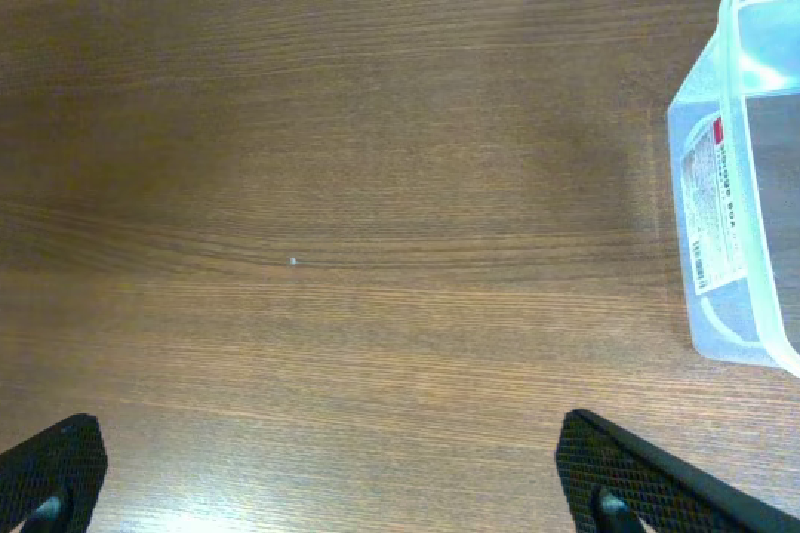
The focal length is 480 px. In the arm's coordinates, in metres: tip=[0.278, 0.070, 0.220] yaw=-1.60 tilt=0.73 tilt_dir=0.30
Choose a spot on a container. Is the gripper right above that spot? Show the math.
Container: at (740, 104)
Going straight down, the gripper lands at: (431, 398)
Error right in the picture ~ 0.131 m
Error up in the picture ~ 0.115 m
Picture right, in the arm's axes = (cos(yaw), sin(yaw)) = (cos(-1.60), sin(-1.60)) = (-0.029, -1.000)
Picture up, in the arm's axes = (-sin(yaw), cos(yaw)) = (1.000, -0.029)
Move = error right * picture right + error up * picture up = 0.131 * (-0.029, -1.000) + 0.115 * (1.000, -0.029) = (0.111, -0.134) m
New position = tip + move = (0.278, 0.070) + (0.111, -0.134) = (0.389, -0.064) m
Length of the move = sqrt(0.111**2 + (-0.134)**2) = 0.174 m
Lined up (within 0.02 m)? 0.174 >= 0.02, so no
